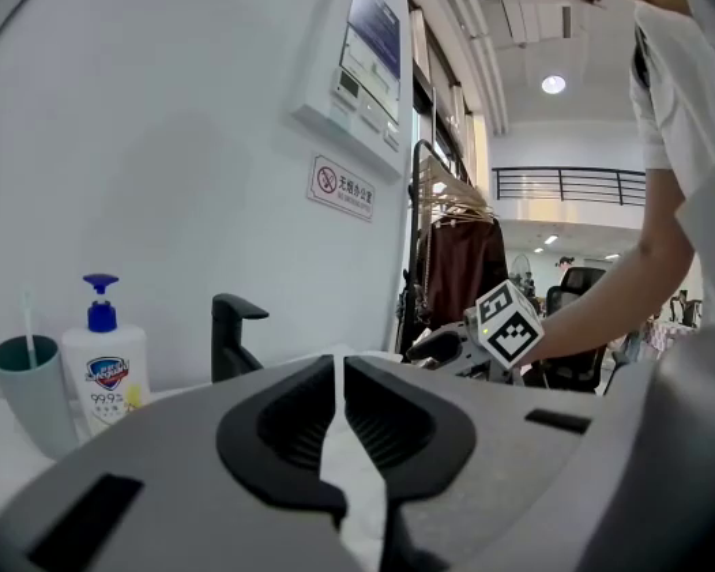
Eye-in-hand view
Q: I'd like the distance from the camera to pixel [168, 226].
A: 22.0cm
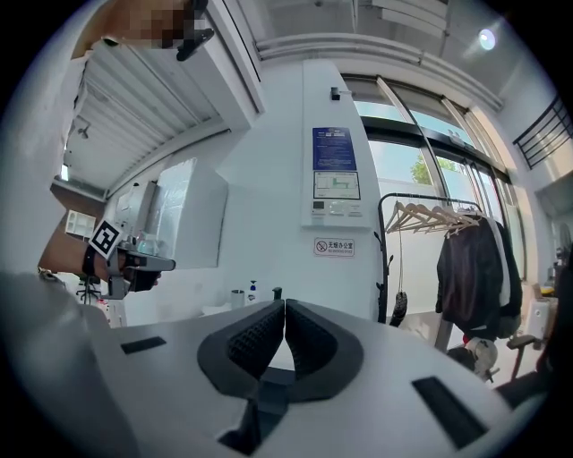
Q: I'd like the distance from the camera to pixel [390, 157].
A: 119.9cm
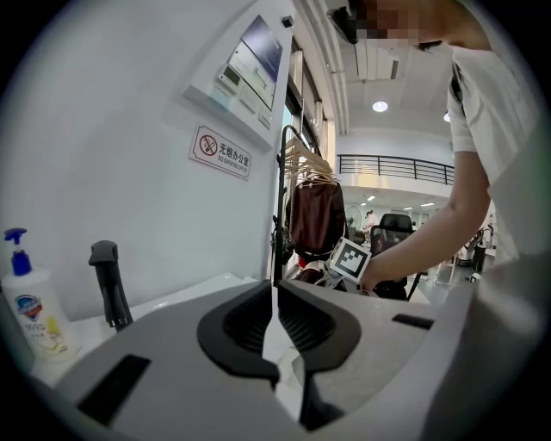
Q: I'd like the distance from the camera to pixel [168, 243].
A: 27.3cm
